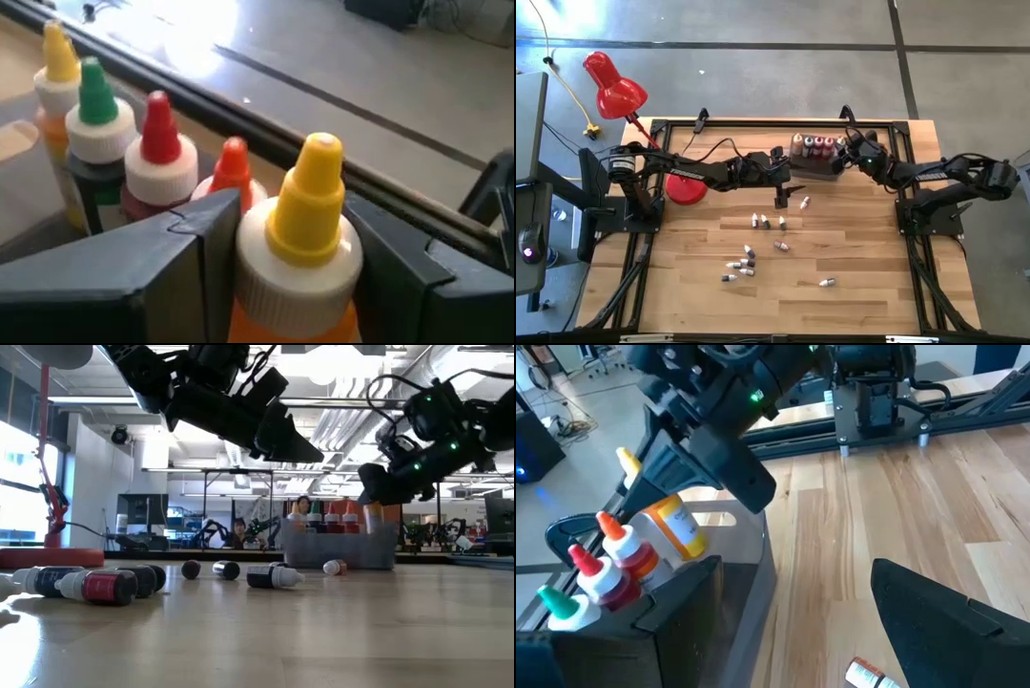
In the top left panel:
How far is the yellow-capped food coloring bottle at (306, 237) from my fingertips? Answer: 34 millimetres away.
